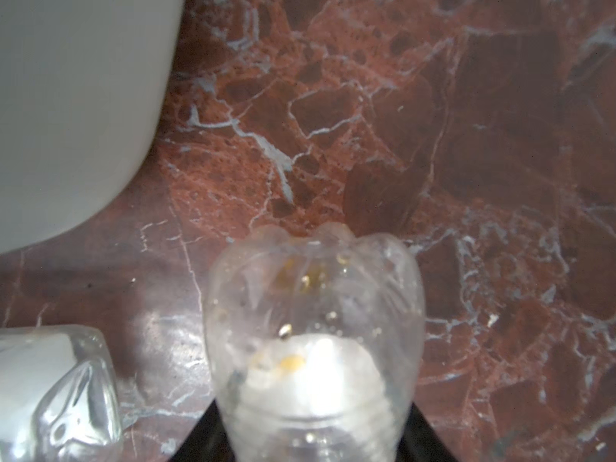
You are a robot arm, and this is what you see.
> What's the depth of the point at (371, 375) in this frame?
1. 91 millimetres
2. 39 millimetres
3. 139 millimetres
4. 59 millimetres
1. 91 millimetres
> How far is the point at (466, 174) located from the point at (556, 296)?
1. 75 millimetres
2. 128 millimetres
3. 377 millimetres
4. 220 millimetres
1. 75 millimetres
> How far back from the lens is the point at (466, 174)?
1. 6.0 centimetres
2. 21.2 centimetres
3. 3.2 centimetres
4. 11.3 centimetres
4. 11.3 centimetres
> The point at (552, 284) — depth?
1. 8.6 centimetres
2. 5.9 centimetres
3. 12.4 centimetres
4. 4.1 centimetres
3. 12.4 centimetres
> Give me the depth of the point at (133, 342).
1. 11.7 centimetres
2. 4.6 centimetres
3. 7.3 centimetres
1. 11.7 centimetres
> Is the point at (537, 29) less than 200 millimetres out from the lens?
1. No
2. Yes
2. Yes
